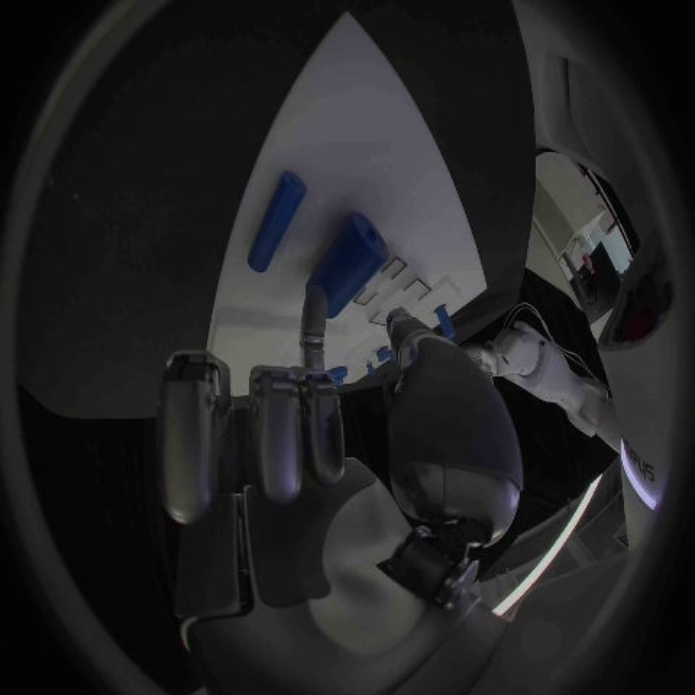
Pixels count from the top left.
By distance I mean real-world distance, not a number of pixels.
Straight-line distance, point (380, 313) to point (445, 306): 0.138 meters.
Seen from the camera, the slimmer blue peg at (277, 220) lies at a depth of 0.089 meters.
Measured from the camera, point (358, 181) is 0.101 meters away.
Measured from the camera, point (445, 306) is 0.274 meters away.
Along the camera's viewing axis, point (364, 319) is 0.247 meters out.
